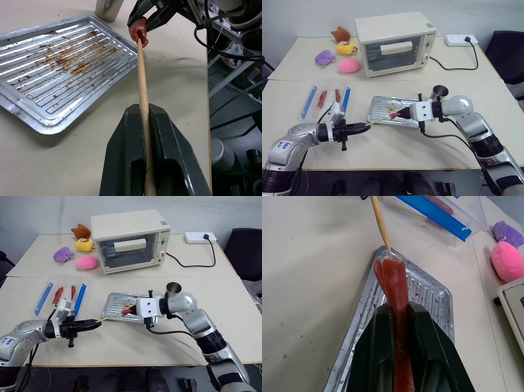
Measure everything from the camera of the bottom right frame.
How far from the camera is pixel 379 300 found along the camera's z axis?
178 millimetres

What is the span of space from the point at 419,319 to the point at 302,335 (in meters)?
0.11

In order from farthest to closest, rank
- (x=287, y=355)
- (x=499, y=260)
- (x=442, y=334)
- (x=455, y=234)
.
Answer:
(x=499, y=260), (x=455, y=234), (x=287, y=355), (x=442, y=334)

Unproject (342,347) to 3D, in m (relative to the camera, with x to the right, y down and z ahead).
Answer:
(-0.040, 0.045, 0.136)

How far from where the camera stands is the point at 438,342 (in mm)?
61

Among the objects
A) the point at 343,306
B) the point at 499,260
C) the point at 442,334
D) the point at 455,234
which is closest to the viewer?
the point at 442,334

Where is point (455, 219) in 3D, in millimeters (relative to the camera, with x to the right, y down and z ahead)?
(110, -127, 274)

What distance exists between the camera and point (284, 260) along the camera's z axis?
14.7 cm

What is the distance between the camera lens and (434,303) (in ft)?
0.77

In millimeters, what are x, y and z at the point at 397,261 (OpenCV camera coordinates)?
(3, -17, 85)

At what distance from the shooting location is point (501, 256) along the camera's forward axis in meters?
0.38

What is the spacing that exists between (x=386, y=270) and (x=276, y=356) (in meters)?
0.10

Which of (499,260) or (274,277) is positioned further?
(499,260)

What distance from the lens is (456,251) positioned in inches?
13.92

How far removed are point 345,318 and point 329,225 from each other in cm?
11.3

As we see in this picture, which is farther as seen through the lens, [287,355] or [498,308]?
[498,308]

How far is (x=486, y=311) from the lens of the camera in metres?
0.31

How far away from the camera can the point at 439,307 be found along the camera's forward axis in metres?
0.23

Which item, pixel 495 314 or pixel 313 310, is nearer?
pixel 313 310

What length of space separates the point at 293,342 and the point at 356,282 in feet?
0.27

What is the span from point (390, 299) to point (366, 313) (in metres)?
0.08

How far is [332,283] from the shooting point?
162mm

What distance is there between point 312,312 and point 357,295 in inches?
1.85
